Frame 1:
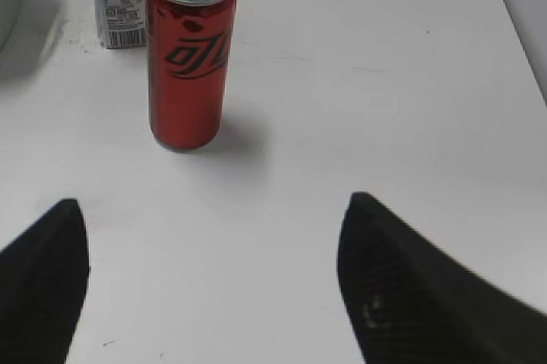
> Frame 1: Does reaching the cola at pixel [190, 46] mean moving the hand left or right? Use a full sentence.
To bring the tool in line with the cola at pixel [190, 46], nudge it left.
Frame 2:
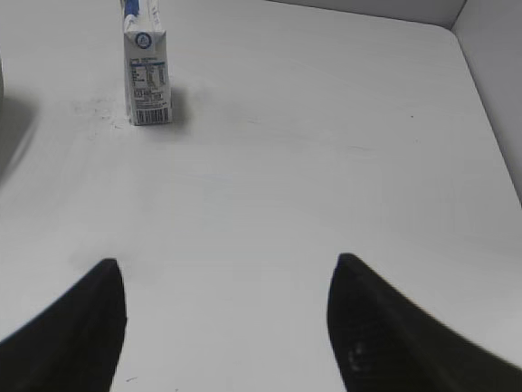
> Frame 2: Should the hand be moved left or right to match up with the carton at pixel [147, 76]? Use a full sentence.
For alignment with the carton at pixel [147, 76], the direction of travel is left.
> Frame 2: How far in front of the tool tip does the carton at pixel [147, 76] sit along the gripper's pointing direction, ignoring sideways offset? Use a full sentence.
The along-axis distance from the fingertips to the carton at pixel [147, 76] works out to 12.7 inches.
